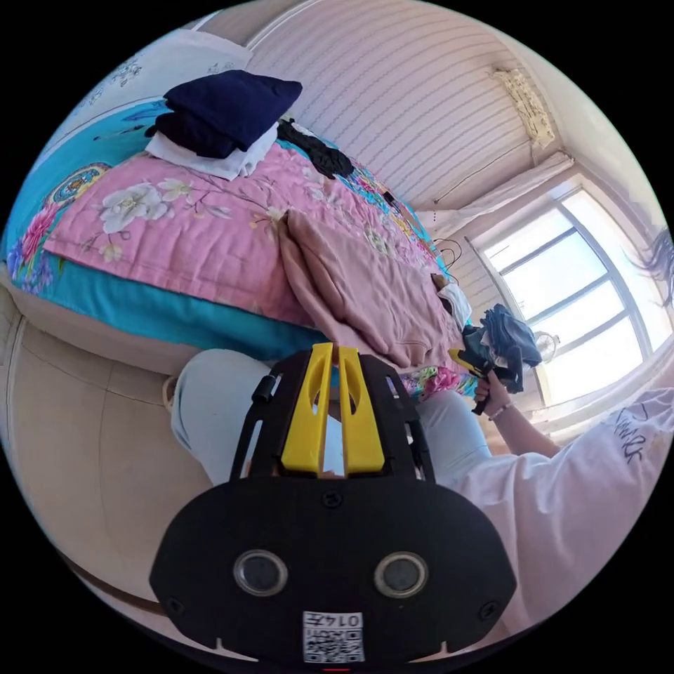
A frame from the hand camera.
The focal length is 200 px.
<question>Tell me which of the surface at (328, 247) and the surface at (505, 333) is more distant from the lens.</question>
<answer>the surface at (505, 333)</answer>
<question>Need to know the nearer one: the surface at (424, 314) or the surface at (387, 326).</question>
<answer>the surface at (387, 326)</answer>
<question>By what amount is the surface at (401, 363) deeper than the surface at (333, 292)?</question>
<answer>0.10 m</answer>
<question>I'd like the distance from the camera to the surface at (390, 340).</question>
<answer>0.38 m</answer>
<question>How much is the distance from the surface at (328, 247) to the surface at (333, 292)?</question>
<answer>0.09 m</answer>
